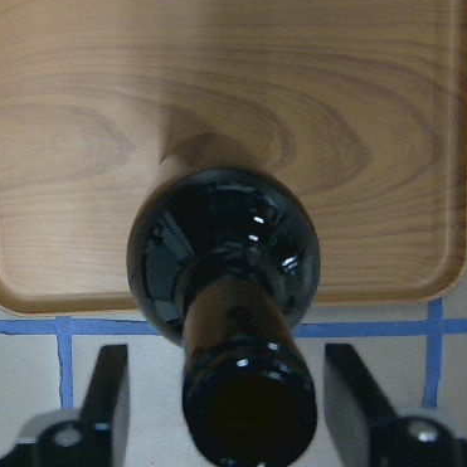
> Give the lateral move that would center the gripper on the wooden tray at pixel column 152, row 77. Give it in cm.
left 2.9
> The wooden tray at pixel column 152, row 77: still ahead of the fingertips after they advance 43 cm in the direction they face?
Nope.
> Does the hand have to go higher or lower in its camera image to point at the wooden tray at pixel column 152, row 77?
up
